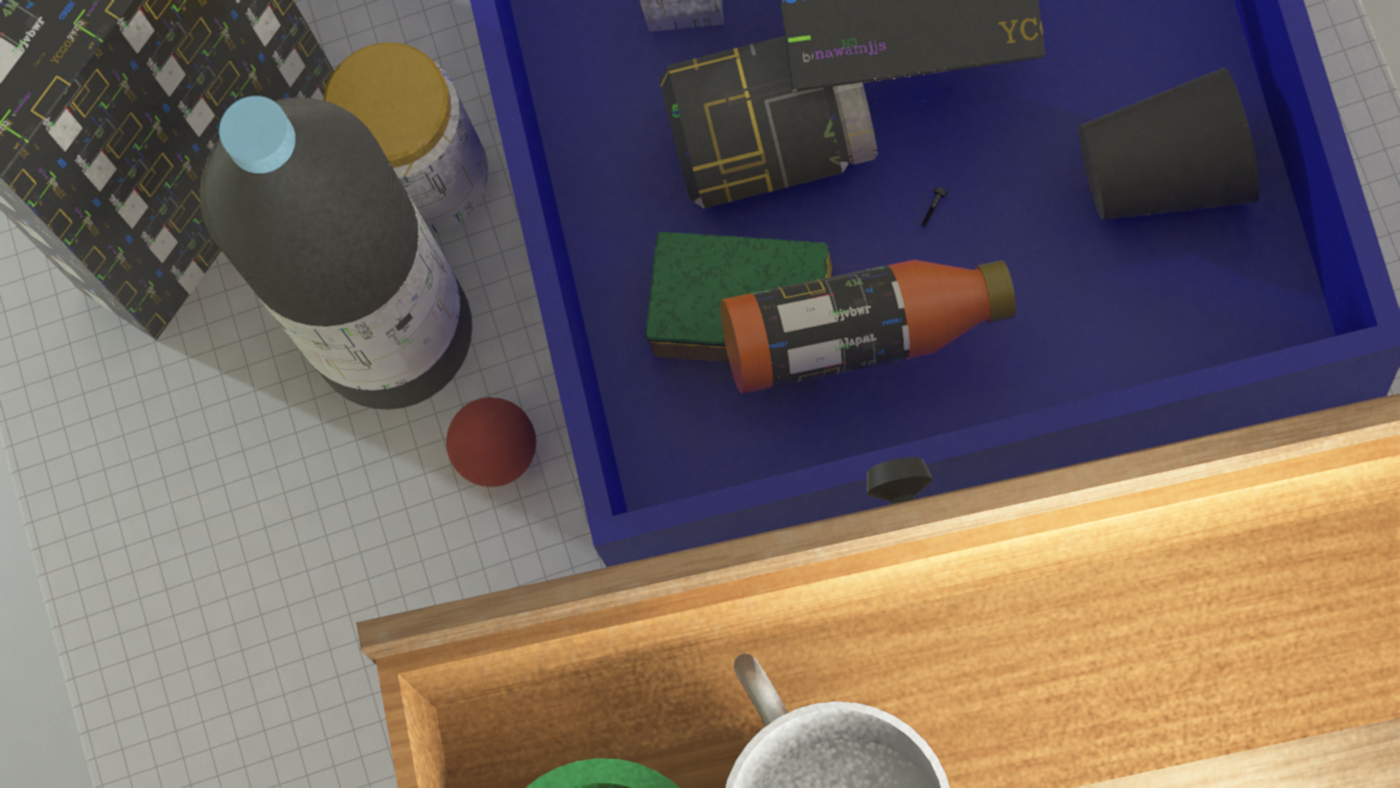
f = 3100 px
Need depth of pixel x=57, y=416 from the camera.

Roughly 5.4 feet from the viewpoint.

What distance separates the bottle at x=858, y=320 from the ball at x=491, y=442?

Around 0.7 feet, point to point.

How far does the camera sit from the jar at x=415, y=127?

Roughly 5.1 feet.

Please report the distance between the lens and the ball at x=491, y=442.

It's roughly 5.2 feet from the lens.

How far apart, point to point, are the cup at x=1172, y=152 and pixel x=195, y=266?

The distance is about 1.7 feet.

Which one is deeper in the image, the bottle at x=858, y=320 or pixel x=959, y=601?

That would be the bottle at x=858, y=320.

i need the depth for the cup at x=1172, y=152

That's 5.1 feet.

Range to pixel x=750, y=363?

Maybe 5.0 feet.

